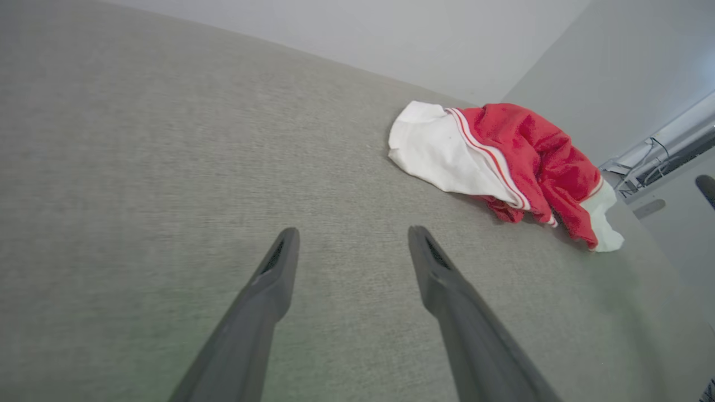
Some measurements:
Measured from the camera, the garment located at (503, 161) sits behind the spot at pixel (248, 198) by 8.5 cm.
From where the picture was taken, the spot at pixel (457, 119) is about 31.7 cm away.
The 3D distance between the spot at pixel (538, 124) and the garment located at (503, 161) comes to 10.6 cm.
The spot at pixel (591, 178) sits 30.5 cm from the camera.
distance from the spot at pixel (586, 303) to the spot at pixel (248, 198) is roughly 32.3 cm
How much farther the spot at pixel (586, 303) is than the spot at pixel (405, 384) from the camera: 10.2 cm.
